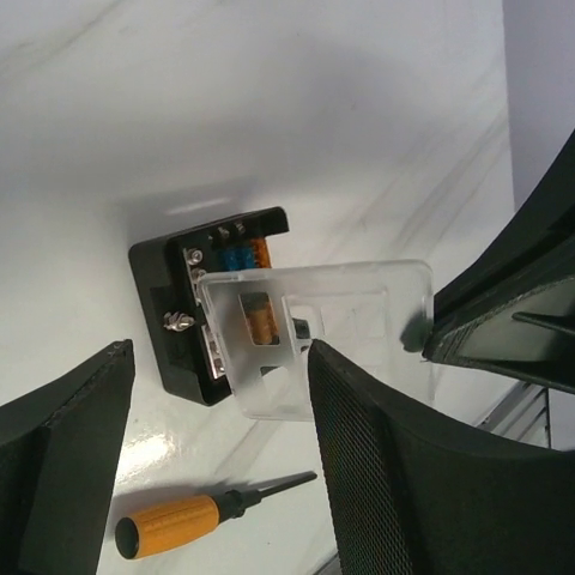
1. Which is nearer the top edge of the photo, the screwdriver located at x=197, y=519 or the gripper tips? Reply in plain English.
The gripper tips are nearer the top of the photo than the screwdriver located at x=197, y=519.
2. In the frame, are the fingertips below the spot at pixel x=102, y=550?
No.
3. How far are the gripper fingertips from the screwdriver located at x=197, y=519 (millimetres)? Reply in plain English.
The separation between the fingertips and the screwdriver located at x=197, y=519 measures 140 millimetres.
